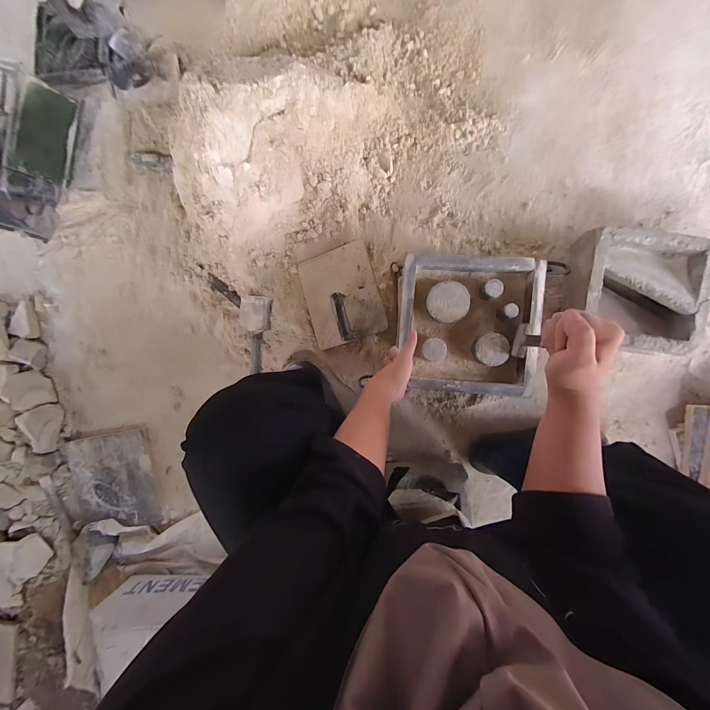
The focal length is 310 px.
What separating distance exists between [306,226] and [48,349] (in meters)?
0.74

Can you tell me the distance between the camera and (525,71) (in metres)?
0.62

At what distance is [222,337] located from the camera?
0.73 m

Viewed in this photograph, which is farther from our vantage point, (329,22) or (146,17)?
(146,17)

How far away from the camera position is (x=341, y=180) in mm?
639

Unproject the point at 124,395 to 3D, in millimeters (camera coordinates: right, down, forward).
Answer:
(-585, 103, 778)

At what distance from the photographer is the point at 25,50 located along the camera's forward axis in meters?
0.78

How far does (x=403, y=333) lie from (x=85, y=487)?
892 mm

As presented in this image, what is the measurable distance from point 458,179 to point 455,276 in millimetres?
237

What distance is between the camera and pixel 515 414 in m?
0.64

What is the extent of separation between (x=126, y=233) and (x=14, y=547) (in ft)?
2.62

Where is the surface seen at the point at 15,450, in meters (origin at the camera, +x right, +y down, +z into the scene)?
(-0.851, 0.240, 0.769)

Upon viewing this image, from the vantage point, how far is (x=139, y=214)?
29.49 inches

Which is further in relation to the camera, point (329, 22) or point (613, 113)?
point (329, 22)

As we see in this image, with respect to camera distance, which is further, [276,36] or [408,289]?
[276,36]

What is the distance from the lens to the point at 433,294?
0.55 meters

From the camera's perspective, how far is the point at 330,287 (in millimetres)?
689

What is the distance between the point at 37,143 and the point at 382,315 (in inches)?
34.67

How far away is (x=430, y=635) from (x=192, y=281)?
2.518 feet

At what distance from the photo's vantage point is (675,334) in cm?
54.0

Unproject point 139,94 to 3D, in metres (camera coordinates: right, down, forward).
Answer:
(-0.500, -0.603, 0.711)

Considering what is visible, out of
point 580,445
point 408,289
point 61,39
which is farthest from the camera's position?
point 61,39

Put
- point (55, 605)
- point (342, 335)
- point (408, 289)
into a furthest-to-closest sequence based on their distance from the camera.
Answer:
point (55, 605) → point (342, 335) → point (408, 289)
